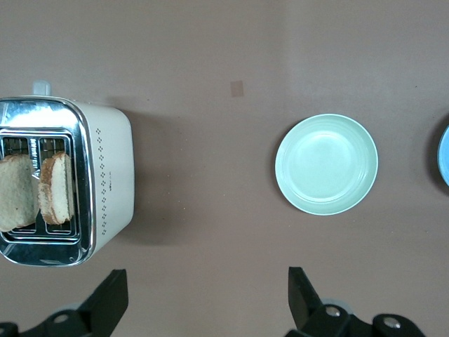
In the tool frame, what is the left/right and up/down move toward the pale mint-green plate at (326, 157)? right 20.7 cm and up 5.7 cm
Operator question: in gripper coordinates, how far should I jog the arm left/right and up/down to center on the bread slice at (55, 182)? left 21.3 cm and up 3.1 cm
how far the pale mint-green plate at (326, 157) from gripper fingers 43.6 cm
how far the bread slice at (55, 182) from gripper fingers 28.7 cm
